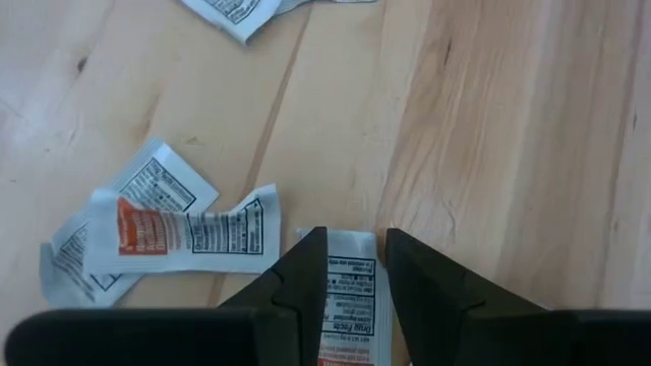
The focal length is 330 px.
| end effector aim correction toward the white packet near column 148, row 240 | left by 3in; down by 0in |
